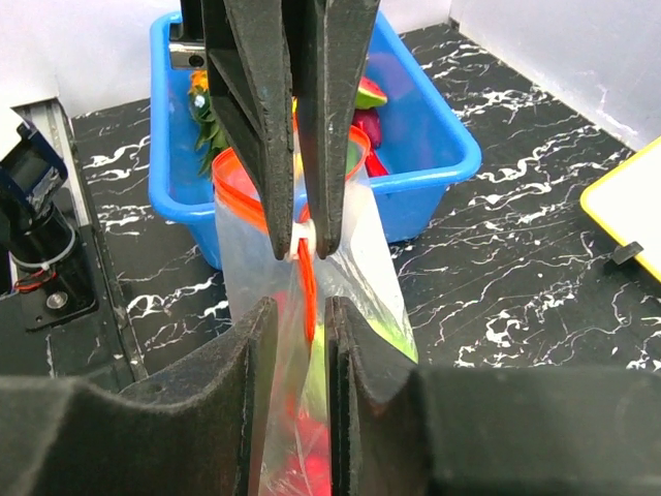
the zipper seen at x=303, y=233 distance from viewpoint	0.150m
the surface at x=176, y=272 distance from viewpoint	0.484m
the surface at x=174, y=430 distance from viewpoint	0.051m
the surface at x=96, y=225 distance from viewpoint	0.529m
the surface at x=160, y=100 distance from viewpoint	0.469m
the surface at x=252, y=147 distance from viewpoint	0.163m
